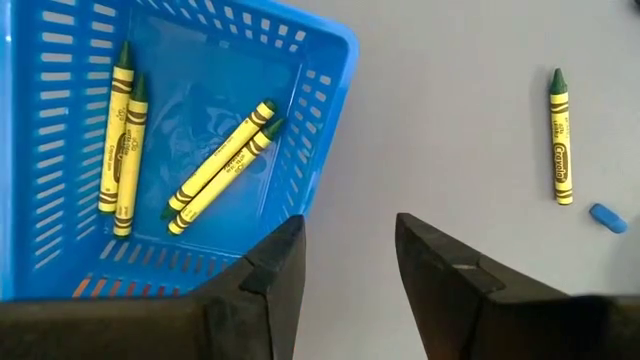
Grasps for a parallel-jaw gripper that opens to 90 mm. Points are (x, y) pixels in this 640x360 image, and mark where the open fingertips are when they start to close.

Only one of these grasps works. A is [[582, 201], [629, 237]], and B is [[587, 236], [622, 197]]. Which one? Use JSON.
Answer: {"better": "B", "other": "slips"}

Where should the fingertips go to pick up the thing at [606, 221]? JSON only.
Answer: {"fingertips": [[588, 235], [624, 201]]}

